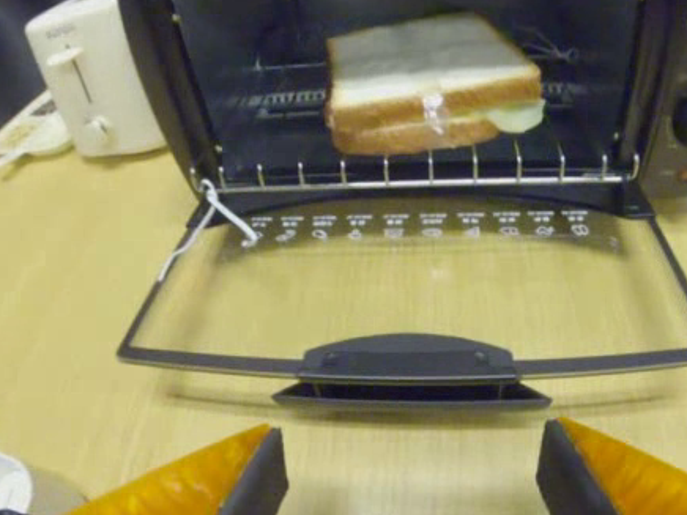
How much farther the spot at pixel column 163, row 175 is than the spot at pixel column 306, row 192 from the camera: 84mm.
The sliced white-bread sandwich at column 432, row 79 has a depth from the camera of 229mm.
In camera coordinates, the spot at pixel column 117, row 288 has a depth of 300mm.
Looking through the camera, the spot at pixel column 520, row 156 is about 268mm away.
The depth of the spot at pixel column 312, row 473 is 203mm.
